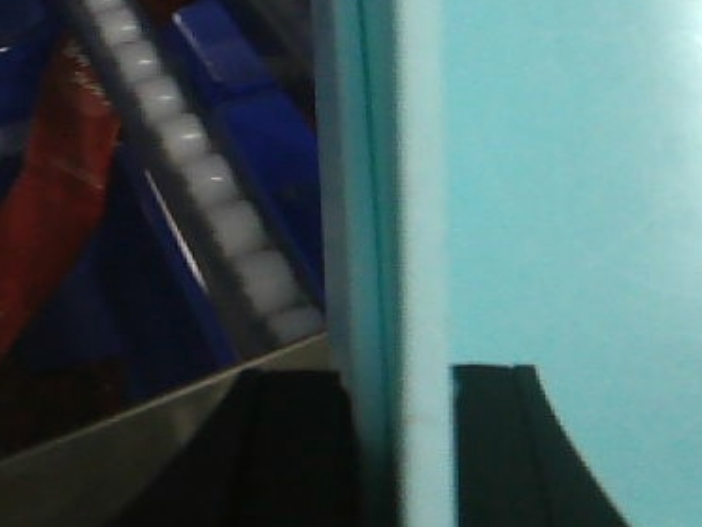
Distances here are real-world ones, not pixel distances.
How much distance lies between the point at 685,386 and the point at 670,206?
0.033 meters

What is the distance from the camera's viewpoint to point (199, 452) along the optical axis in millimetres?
94

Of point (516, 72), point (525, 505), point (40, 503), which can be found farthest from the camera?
point (40, 503)

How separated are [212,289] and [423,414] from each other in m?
0.368

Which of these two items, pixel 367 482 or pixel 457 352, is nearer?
pixel 367 482

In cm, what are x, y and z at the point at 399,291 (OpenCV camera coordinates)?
(0.5, 0.3, 9.1)

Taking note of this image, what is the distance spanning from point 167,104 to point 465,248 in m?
0.390

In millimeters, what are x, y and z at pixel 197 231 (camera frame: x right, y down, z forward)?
(-76, -16, 466)

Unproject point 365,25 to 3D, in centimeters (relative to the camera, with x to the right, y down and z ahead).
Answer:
(0.2, -2.8, 10.7)

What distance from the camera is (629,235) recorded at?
0.552ft

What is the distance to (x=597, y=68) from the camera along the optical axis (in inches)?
6.41

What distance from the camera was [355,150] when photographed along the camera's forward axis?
4.47 inches

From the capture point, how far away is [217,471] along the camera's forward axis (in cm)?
9.1

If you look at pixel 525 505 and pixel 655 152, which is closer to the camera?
pixel 525 505

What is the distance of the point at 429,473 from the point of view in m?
0.085

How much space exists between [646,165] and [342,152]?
2.95 inches

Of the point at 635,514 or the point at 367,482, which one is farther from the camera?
the point at 635,514

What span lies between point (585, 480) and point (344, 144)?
0.049m

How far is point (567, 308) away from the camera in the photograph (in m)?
0.170

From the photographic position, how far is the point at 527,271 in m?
0.168

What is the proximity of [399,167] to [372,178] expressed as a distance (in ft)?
0.057

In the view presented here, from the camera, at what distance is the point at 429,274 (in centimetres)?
8.9

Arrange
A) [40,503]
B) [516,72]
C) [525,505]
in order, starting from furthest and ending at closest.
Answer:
[40,503] > [516,72] > [525,505]
